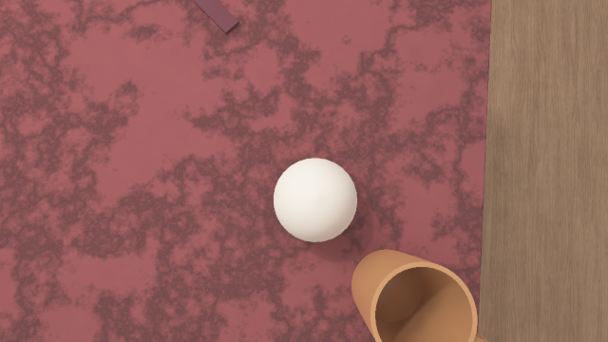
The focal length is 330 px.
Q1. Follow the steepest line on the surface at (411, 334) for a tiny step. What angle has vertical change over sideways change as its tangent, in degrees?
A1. 89°

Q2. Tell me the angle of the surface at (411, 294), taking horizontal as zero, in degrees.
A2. 0°

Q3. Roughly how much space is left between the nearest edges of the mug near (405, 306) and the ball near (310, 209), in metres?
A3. 0.035 m

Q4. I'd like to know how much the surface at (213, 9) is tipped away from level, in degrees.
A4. 0°

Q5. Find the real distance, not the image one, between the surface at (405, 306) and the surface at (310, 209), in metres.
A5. 0.141 m

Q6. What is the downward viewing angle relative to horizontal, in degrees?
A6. 83°

